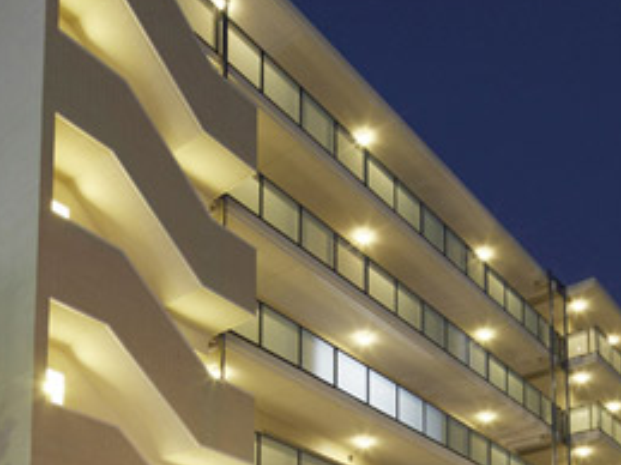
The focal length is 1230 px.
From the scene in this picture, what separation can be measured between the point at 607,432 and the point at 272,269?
20062 millimetres

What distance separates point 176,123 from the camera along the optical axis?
24987 millimetres

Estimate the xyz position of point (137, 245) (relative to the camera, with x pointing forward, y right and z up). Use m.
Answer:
(23.77, -3.30, -0.26)

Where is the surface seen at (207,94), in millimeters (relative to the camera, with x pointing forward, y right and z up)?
(25428, -2091, 2794)

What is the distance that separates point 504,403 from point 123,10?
19689 mm

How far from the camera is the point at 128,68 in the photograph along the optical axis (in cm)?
2448

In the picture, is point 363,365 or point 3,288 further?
point 363,365

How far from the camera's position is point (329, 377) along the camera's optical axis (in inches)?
1126

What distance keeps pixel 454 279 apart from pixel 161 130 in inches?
540

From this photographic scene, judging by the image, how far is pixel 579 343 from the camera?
45334 millimetres

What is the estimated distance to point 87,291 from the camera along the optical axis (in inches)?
820

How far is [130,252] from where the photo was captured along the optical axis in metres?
23.9

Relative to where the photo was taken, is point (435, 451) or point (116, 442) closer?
point (116, 442)

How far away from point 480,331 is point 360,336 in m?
8.96

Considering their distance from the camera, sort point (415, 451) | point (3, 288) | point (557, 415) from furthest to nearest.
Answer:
point (557, 415)
point (415, 451)
point (3, 288)

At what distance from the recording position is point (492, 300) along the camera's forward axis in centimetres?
3865

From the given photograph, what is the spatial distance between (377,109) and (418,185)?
4290mm

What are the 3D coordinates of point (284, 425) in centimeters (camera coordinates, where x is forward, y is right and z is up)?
(3008, -65, -475)

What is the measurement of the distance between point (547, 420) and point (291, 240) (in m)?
16.6

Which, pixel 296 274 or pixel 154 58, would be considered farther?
pixel 296 274

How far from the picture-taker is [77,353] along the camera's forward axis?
21.9m

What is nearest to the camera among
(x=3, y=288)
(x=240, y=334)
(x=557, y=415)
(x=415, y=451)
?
(x=3, y=288)

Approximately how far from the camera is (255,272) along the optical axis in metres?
25.8
